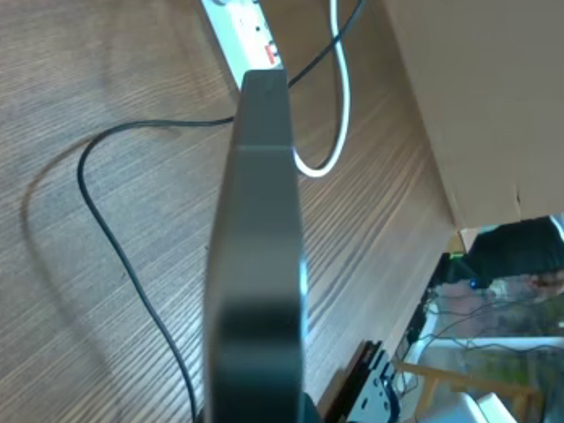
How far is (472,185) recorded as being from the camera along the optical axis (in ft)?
2.955

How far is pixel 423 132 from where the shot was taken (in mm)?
889

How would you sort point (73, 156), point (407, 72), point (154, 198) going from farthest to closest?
1. point (407, 72)
2. point (154, 198)
3. point (73, 156)

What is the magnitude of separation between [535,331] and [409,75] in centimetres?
171.6

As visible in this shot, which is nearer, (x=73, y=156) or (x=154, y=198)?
(x=73, y=156)

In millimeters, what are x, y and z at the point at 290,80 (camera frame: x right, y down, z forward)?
(9, -146, 595)

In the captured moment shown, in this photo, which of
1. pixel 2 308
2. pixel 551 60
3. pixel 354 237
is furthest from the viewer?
pixel 551 60

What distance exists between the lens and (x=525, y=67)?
2.521 ft

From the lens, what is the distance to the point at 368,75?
75.2cm

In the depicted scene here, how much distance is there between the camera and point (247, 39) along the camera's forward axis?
502mm

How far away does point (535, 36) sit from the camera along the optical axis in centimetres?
74.3

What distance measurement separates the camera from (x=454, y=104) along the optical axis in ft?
2.774

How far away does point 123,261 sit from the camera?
384 millimetres

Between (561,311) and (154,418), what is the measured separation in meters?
2.231

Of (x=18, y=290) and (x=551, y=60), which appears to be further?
(x=551, y=60)

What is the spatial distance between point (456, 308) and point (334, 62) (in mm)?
2015

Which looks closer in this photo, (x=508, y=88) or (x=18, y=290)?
(x=18, y=290)

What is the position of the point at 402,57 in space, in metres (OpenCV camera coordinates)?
(0.189, -0.242, 0.844)

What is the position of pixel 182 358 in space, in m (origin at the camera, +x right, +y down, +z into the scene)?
(-0.080, 0.119, 0.416)

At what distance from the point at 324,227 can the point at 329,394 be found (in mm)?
186

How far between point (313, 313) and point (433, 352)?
1.861 m

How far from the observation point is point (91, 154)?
0.377 metres

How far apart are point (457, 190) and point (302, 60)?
429mm
